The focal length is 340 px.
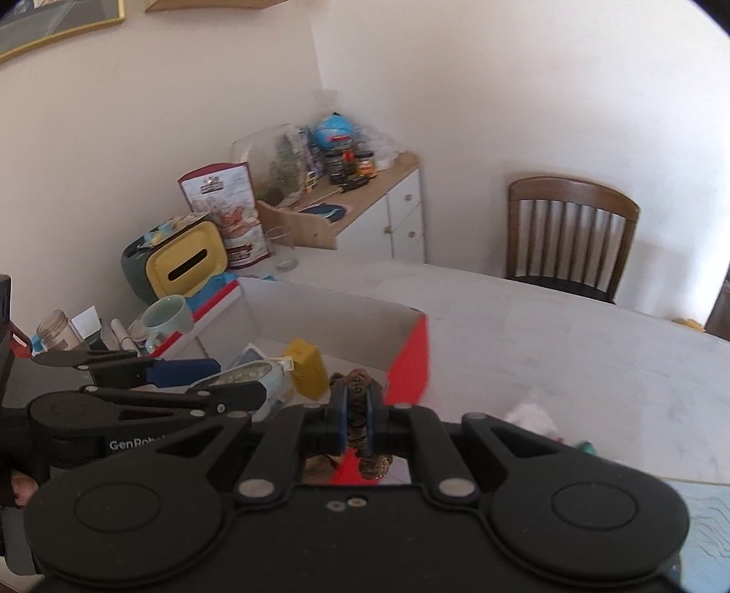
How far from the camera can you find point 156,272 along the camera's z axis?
0.54 meters

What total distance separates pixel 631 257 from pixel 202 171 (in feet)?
4.34

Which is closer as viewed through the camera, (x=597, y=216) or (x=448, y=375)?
(x=448, y=375)

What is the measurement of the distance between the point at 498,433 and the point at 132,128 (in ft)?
2.75

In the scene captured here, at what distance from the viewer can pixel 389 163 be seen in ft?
3.46

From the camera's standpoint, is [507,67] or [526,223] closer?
[507,67]

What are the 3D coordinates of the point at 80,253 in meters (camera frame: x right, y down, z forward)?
(-0.577, -0.120, 0.529)

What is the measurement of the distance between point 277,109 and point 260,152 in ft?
0.84

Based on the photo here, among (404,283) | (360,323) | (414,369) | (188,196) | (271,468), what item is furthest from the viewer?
(188,196)

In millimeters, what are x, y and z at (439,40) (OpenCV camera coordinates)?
(258, -855, 800)

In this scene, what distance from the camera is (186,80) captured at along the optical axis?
0.62m

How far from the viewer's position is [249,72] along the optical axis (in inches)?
30.70

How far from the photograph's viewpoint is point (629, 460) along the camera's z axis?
0.26m

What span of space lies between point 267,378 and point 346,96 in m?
1.18

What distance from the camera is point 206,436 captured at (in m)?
0.08

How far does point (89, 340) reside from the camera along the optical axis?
451 millimetres

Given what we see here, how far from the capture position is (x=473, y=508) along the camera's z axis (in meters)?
0.05

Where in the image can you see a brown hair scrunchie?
(360, 438)

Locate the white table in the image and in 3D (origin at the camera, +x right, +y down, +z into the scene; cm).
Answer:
[570, 346], at (29.3, 4.8, 40.3)
